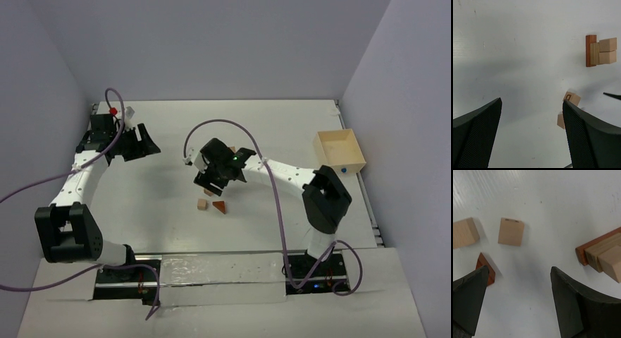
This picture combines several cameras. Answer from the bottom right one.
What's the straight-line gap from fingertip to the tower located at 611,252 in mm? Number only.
125
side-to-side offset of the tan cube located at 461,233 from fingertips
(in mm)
left: 71
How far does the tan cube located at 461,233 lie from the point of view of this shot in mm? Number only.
179
